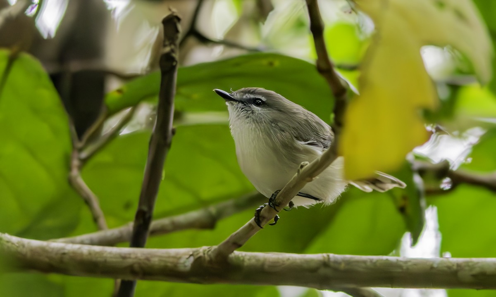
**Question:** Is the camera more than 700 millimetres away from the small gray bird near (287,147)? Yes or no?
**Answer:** No

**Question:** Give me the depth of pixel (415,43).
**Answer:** 18.6 centimetres

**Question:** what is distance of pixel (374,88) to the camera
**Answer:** 17.8 centimetres

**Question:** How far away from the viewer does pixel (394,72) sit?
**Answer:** 18.2 centimetres

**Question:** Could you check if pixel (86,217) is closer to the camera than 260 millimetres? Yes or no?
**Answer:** No

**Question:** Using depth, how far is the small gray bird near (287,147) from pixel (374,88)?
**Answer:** 11.8 centimetres

